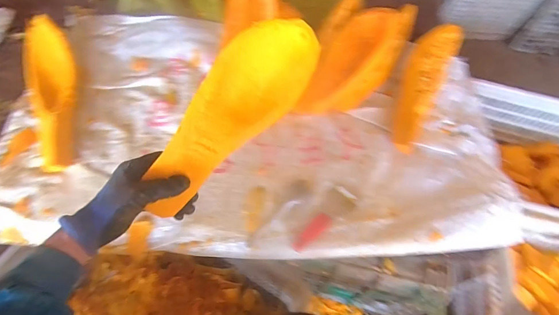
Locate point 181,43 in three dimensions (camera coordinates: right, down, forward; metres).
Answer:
(-0.242, -0.280, 0.790)

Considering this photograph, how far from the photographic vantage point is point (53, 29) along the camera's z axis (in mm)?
690

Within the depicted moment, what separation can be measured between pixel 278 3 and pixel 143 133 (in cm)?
47.0

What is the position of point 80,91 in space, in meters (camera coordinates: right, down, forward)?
(-0.427, -0.141, 0.687)

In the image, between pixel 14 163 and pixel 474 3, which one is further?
pixel 474 3

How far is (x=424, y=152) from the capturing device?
675 mm

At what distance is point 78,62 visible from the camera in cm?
72.8

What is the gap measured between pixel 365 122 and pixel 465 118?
10.05 inches

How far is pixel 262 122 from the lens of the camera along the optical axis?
0.468 metres

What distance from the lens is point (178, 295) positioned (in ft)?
2.479

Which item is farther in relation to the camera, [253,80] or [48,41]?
[48,41]

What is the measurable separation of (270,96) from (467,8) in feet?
4.124

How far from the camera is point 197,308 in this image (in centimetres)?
75.2

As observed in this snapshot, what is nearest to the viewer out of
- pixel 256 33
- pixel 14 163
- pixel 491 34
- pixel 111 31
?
pixel 256 33

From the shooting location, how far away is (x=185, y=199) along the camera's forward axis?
42.4 cm

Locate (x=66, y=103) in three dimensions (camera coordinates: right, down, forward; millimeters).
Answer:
(-437, -111, 657)

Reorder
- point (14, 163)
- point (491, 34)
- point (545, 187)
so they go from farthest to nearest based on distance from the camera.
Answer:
point (491, 34), point (545, 187), point (14, 163)

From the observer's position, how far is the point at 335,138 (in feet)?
2.178

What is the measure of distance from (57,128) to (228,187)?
0.355m

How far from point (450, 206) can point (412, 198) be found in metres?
0.069

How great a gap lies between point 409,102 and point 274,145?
1.026 ft

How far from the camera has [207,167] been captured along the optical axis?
0.434 meters

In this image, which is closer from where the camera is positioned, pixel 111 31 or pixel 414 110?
pixel 414 110
